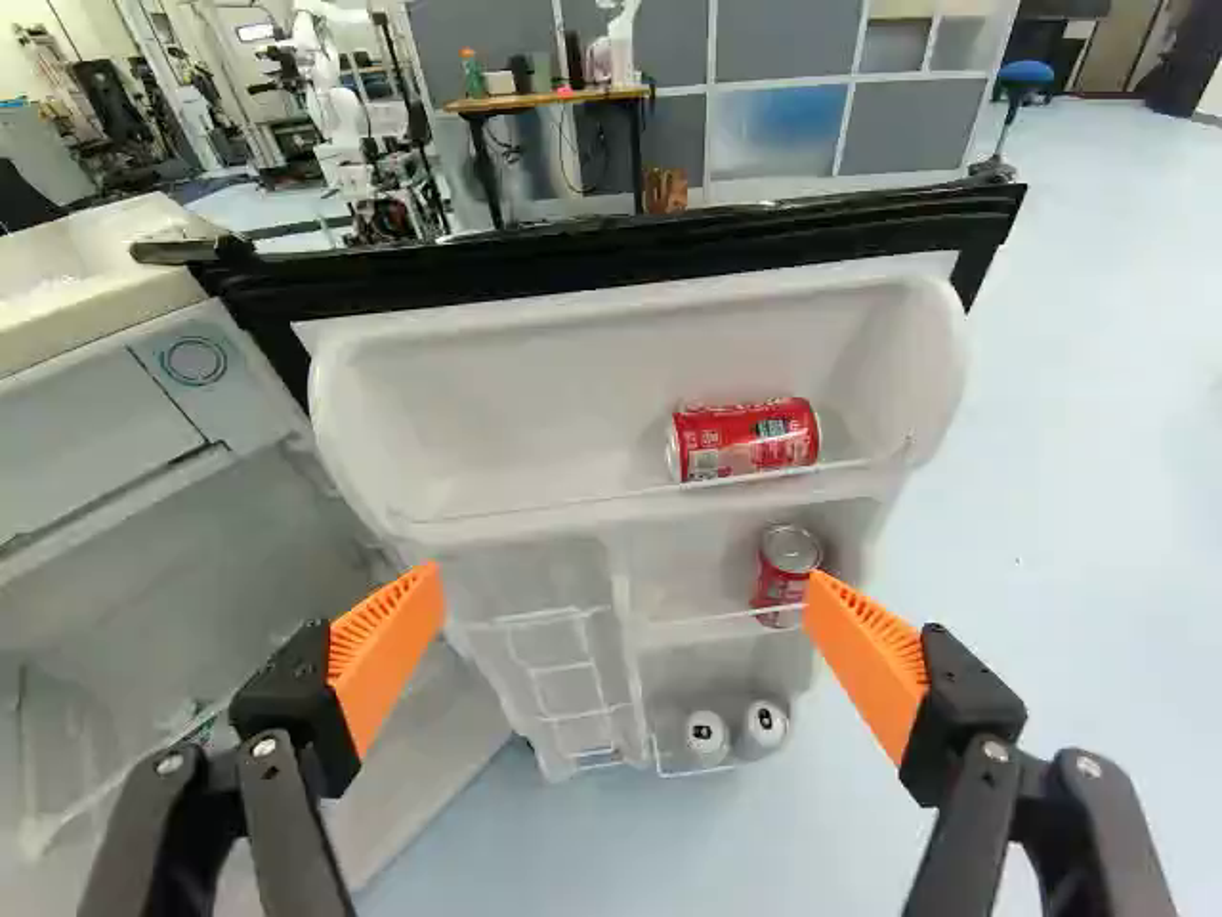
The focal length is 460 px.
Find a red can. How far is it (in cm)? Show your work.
Position in the image: (749, 438)
Edges: (675, 446), (817, 432)
Span in the image = sqrt((817 - 675)^2 + (446 - 432)^2) = 143 px
Real span ≈ 9.8 cm
Depth = focal length * real span / span in the image = 460 * 9.8 / 143 = 31.5 cm
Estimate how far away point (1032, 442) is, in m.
1.235
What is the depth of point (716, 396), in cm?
31.9
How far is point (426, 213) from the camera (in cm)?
250.7
